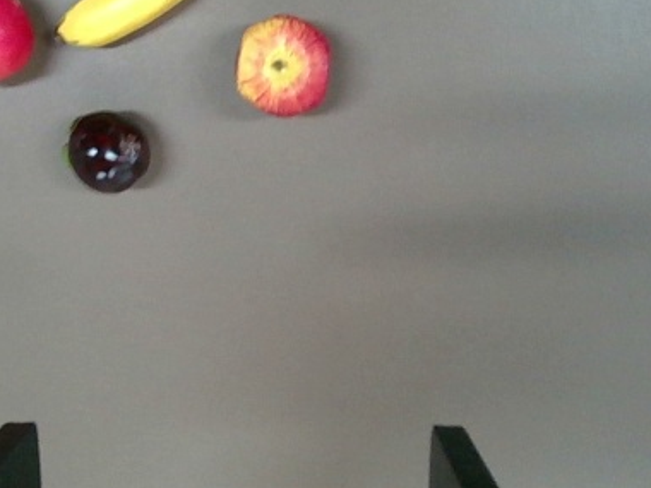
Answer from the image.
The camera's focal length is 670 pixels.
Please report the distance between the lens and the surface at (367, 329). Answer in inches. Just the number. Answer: 22.1
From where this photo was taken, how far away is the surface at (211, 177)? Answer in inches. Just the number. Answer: 20.5
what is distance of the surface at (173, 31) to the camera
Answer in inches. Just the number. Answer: 19.3
